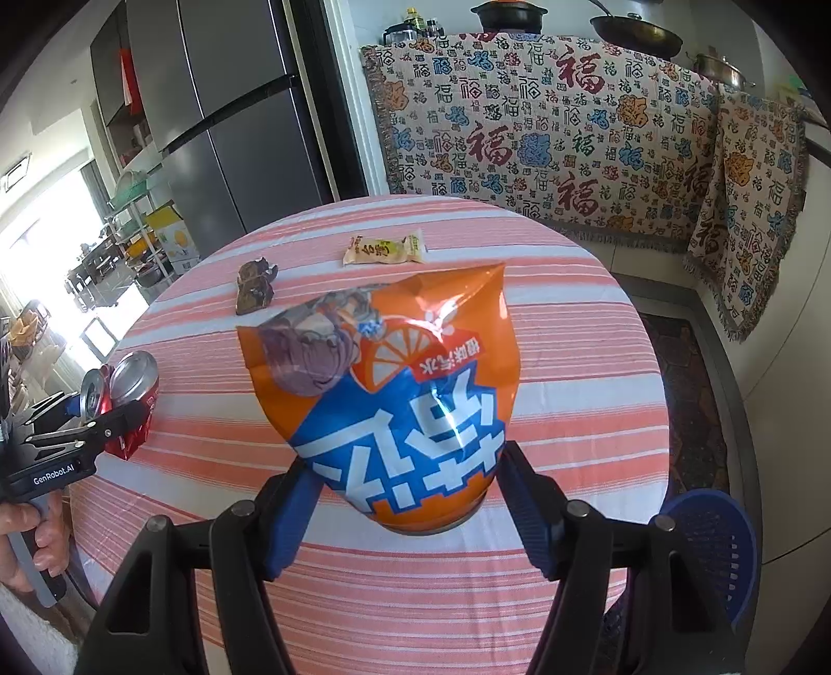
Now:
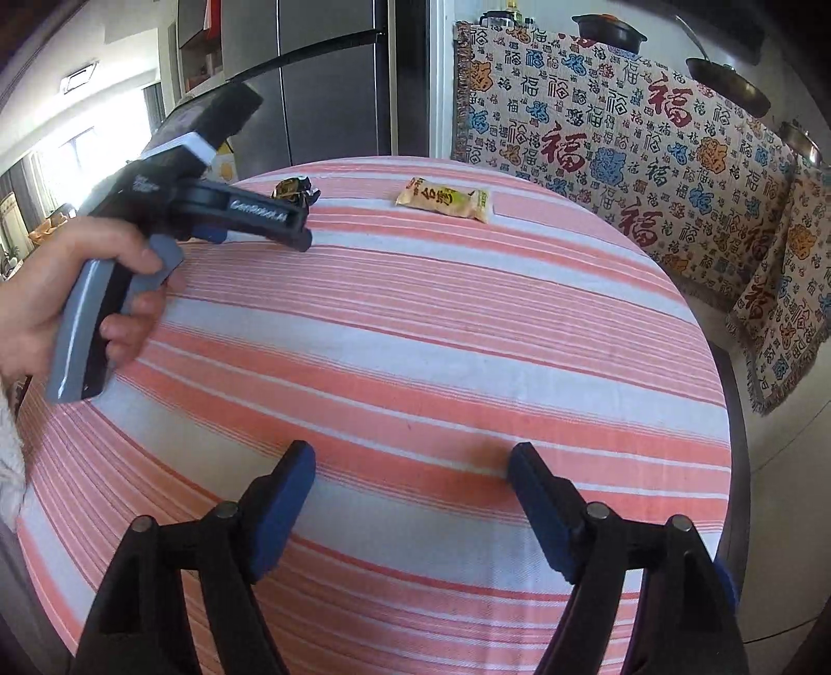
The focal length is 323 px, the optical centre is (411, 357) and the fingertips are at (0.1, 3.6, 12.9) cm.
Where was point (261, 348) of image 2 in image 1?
[247, 422]
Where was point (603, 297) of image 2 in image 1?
[530, 306]
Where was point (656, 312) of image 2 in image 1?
[582, 304]
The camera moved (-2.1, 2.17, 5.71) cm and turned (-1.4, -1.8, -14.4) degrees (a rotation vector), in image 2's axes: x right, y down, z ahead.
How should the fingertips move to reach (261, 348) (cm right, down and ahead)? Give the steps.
In image 1: (247, 422)
Lens distortion: too large to triangulate
Estimated depth ~ 16.4 cm
Right of the camera ~ -8.3 cm
Down from the camera ~ -0.5 cm
Offset = (right, down, depth) - fingertips = (-8.3, -0.5, 16.4) - (0.1, 3.6, 12.9) = (-8.4, -4.1, 3.5) cm
If I closed now, would that point be between the fingertips? no
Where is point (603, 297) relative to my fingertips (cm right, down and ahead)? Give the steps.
In image 1: (530, 306)
Lens distortion: too large to triangulate
Estimated depth ~ 20.1 cm
Right of the camera ~ 13.9 cm
Down from the camera ~ -4.4 cm
Offset = (right, down, depth) - fingertips = (13.9, -4.4, 20.1) - (0.1, 3.6, 12.9) = (13.8, -8.0, 7.2) cm
If I closed now, would that point be between the fingertips? no
